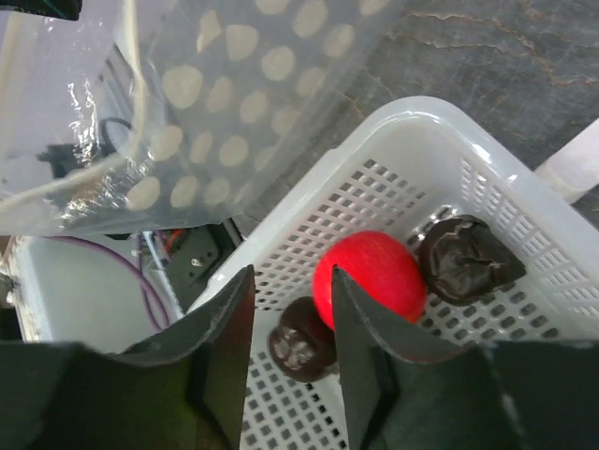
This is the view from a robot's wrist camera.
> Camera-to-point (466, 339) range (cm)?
26.5 centimetres
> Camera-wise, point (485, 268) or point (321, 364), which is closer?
Point (485, 268)
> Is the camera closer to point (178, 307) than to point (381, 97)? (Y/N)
N
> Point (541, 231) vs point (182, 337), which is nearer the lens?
Point (182, 337)
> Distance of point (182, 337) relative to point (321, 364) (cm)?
21.9 centimetres
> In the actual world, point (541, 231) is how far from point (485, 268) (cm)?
5.1 centimetres
